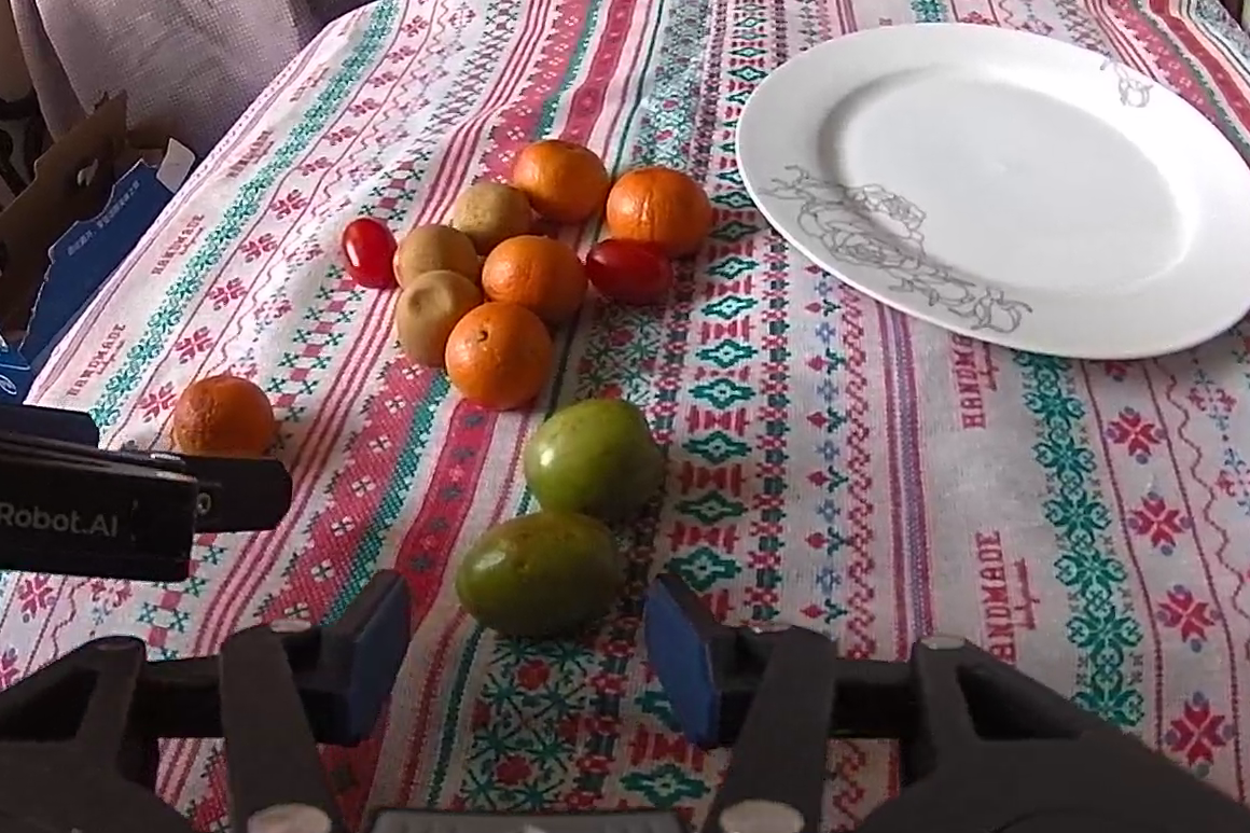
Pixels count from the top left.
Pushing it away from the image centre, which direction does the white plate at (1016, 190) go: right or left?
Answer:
right
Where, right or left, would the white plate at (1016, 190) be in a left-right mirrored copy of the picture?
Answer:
left
